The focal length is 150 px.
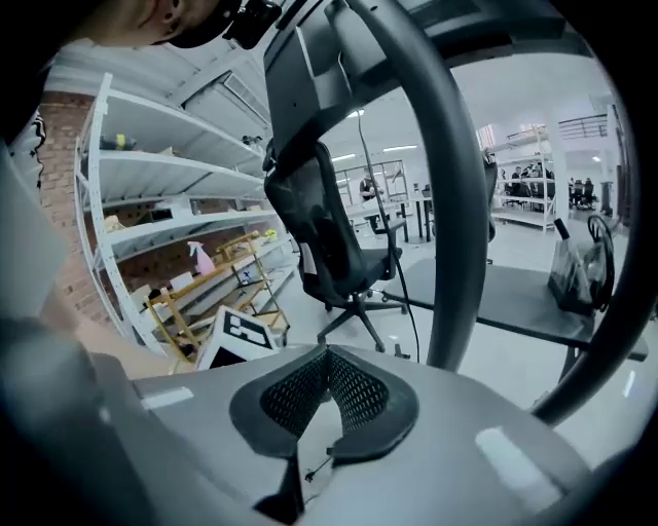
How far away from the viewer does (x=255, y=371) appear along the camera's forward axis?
0.222ft

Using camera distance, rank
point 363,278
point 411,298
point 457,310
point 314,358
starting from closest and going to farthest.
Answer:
point 314,358
point 457,310
point 411,298
point 363,278

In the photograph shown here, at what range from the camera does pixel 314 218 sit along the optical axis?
63.5 centimetres

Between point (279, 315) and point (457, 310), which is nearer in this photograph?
point (457, 310)

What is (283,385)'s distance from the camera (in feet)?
0.213

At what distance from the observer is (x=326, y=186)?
50.1 centimetres

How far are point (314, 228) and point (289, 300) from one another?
114.0cm

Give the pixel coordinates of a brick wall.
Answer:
(60,119)

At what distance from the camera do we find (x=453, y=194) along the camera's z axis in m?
0.101

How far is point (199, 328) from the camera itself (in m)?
0.600

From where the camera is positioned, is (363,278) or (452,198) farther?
(363,278)

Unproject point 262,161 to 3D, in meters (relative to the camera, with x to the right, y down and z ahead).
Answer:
(-0.977, -1.529, 1.936)

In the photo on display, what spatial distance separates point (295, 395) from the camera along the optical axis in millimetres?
72

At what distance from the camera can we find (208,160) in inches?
52.50

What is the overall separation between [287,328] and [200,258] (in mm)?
782

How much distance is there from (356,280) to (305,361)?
0.576 metres

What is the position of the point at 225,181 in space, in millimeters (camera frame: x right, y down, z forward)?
(-1044, -853, 1288)

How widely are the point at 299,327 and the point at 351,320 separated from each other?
1.333ft
